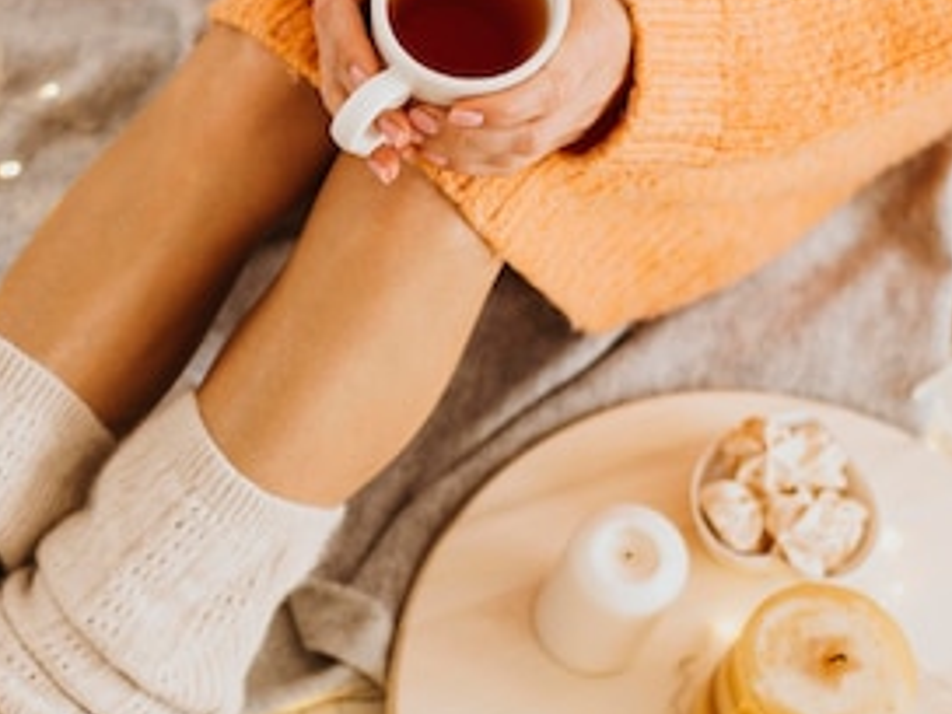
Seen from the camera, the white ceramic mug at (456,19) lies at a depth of 42.6 inches.
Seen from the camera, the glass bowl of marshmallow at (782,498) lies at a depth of 49.9 inches.
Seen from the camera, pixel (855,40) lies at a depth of 45.6 inches.
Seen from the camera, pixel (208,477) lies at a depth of 45.0 inches.
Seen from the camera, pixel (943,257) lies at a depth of 55.4 inches.
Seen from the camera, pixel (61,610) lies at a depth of 45.1 inches.
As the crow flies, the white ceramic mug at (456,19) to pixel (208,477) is 8.7 inches.
